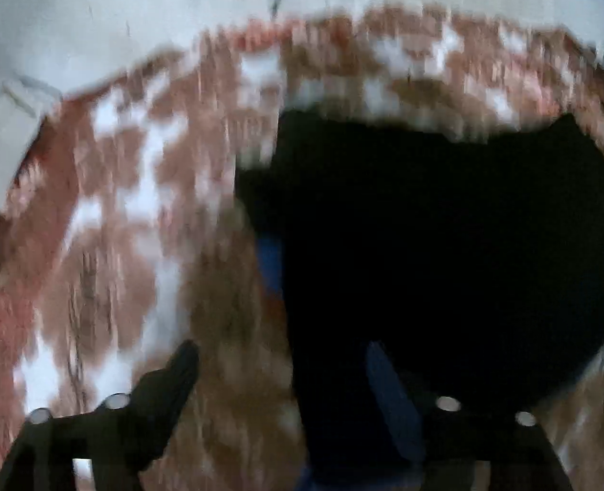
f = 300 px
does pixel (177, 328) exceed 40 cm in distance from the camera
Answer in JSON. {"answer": false}
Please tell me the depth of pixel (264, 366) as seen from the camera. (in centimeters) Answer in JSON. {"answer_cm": 21.8}
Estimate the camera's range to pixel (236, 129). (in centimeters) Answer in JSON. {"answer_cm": 39.7}
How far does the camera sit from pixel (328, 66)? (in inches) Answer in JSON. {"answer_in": 18.7}
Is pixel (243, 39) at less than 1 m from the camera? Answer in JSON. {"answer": true}
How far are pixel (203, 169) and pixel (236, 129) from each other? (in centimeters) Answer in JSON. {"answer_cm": 8.7}
